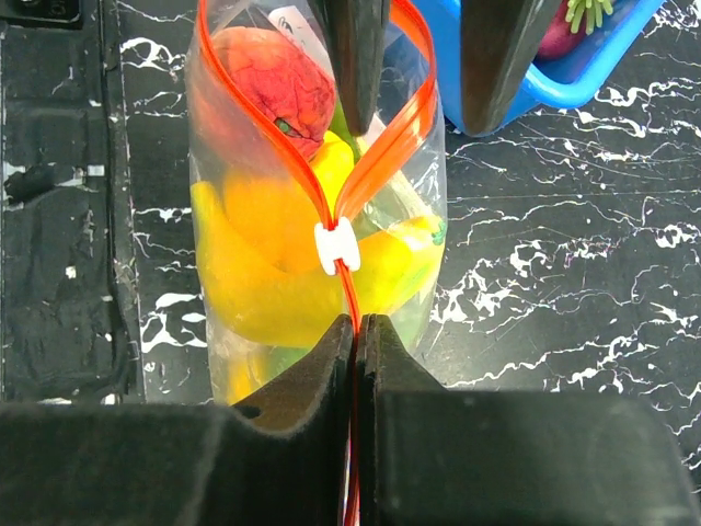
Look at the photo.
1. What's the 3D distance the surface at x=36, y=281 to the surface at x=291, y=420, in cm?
31.9
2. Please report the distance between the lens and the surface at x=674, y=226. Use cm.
49.2
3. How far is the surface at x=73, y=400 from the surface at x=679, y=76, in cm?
71.0
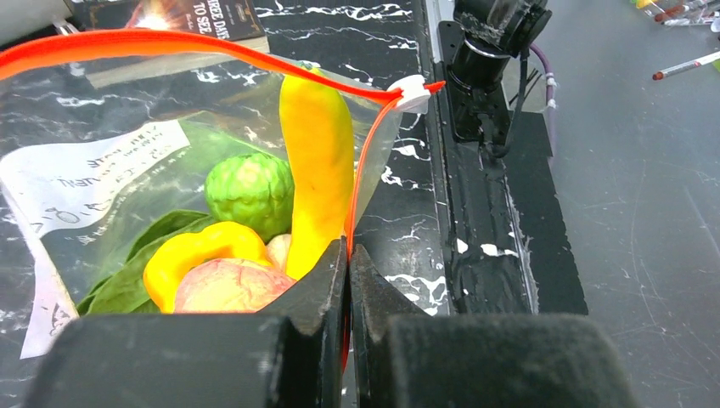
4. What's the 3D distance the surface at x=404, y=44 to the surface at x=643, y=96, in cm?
31.7
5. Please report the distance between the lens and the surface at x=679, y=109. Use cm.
46.4
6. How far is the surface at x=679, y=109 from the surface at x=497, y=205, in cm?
30.2
